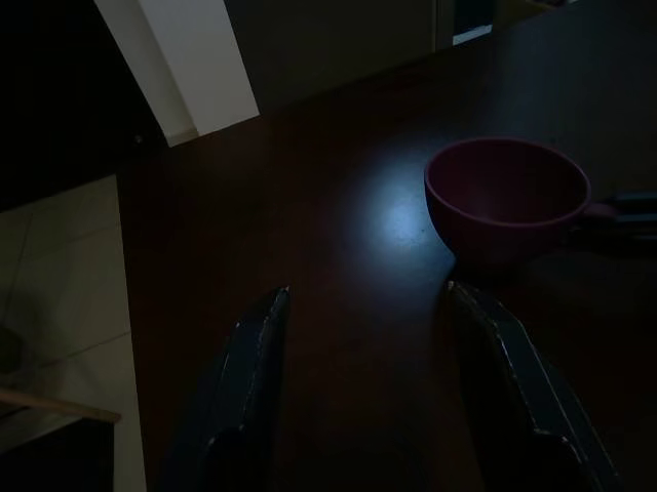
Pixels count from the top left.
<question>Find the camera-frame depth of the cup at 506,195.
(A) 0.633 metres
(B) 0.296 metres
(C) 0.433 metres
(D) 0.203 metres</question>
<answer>B</answer>
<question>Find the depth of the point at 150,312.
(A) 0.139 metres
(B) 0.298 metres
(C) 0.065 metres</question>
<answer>B</answer>
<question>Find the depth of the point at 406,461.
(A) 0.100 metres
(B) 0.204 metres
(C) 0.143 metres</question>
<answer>B</answer>
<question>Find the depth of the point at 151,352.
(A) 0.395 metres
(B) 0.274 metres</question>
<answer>B</answer>
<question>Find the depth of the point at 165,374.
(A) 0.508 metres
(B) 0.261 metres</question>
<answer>B</answer>
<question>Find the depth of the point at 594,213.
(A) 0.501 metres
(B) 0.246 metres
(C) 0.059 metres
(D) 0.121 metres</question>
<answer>B</answer>
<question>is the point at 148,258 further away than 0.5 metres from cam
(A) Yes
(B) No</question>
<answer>B</answer>
